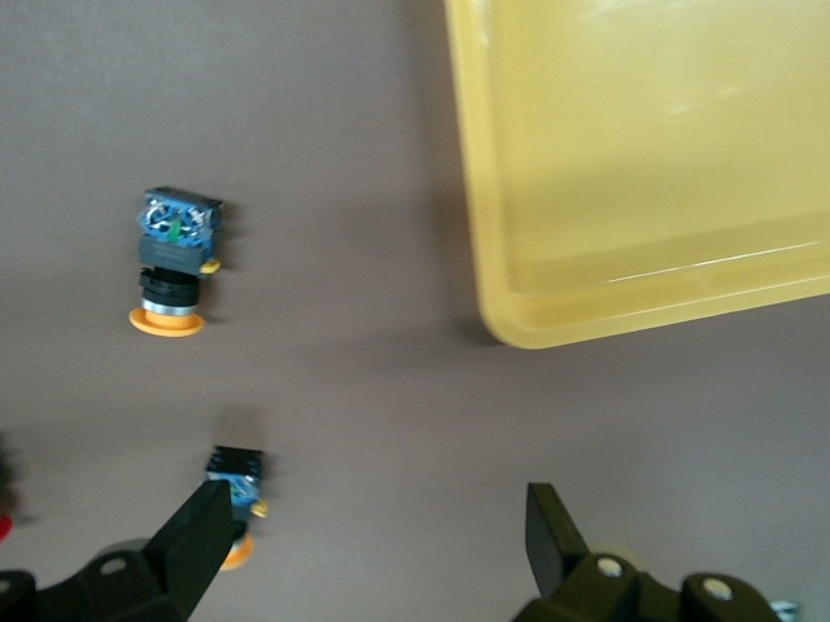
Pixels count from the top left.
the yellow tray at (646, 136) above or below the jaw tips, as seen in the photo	above
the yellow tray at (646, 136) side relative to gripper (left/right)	right
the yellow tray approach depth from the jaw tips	15.3 cm
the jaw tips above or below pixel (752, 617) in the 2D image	above
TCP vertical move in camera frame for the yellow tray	up
